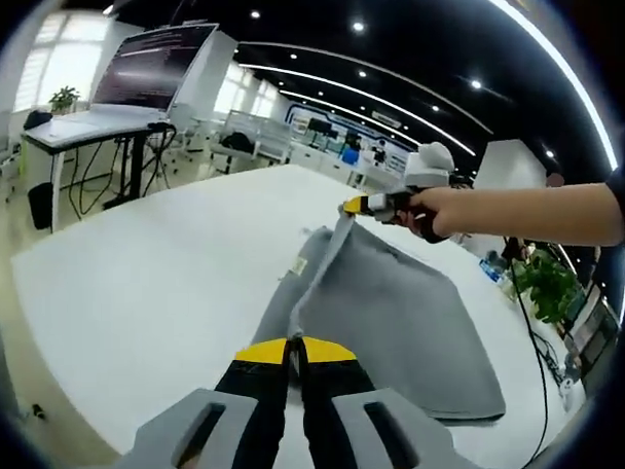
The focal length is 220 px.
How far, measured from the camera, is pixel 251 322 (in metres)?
0.18

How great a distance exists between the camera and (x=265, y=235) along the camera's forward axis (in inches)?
12.99

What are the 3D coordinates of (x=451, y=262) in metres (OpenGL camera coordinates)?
(0.498, -0.097, -0.659)

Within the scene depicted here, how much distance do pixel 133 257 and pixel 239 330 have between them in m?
0.14

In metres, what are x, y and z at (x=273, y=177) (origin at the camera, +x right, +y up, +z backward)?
(-0.124, 0.185, -0.684)

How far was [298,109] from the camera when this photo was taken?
539.8 cm

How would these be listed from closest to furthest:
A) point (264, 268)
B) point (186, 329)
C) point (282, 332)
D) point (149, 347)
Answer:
1. point (149, 347)
2. point (186, 329)
3. point (282, 332)
4. point (264, 268)

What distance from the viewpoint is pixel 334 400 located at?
0.06m

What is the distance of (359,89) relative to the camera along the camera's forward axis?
435.8 cm

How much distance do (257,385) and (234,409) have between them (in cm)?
1.8

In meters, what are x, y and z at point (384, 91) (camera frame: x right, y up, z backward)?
(1.660, 3.235, -3.949)

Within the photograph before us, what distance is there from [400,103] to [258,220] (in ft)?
17.62

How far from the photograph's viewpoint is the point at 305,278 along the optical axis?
266 millimetres

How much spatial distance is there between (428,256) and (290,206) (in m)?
0.43

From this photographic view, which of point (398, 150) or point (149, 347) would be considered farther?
point (398, 150)

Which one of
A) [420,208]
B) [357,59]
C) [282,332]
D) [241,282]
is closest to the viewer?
[282,332]

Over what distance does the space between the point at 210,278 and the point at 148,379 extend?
125mm

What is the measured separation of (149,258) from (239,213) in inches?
7.58

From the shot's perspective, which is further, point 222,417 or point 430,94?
point 430,94

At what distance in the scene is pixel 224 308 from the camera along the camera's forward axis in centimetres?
17.8

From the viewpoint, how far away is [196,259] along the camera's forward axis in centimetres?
21.6

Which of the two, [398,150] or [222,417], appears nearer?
[222,417]

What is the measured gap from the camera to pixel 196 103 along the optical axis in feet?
10.19
